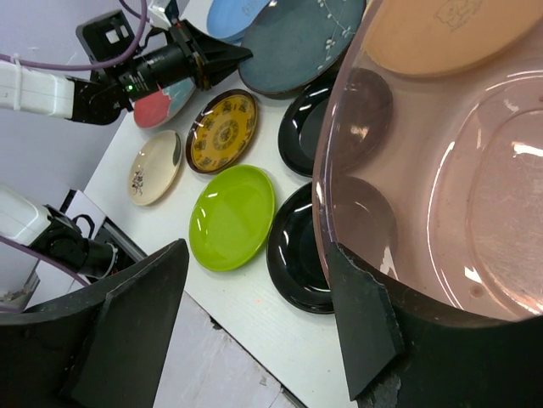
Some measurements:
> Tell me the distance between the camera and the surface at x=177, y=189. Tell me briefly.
Roughly 56.8 cm.
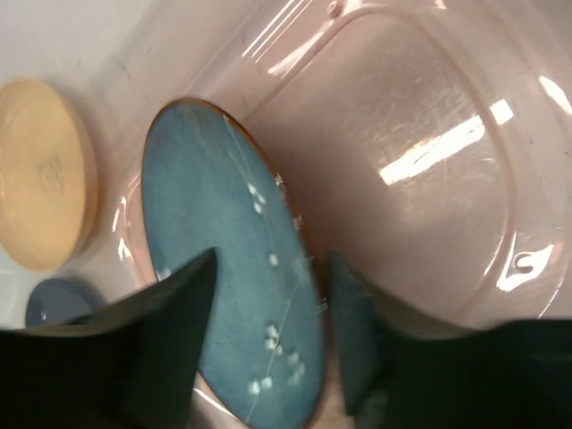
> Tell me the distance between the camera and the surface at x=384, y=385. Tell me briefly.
Roughly 7.1 cm.
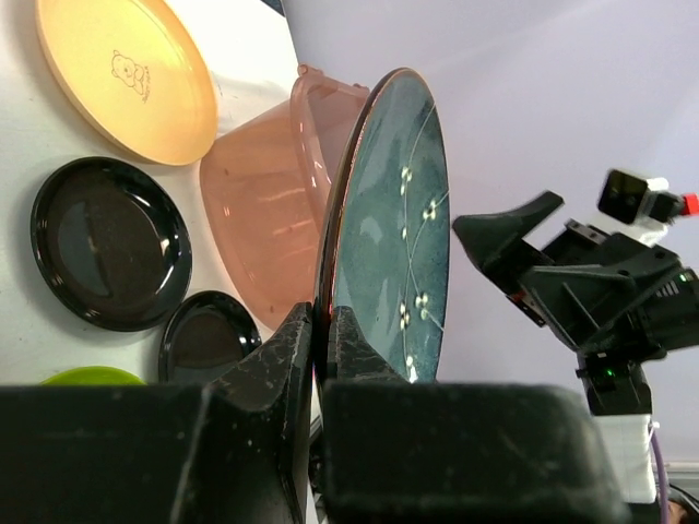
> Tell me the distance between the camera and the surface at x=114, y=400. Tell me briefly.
Roughly 3.4 cm.
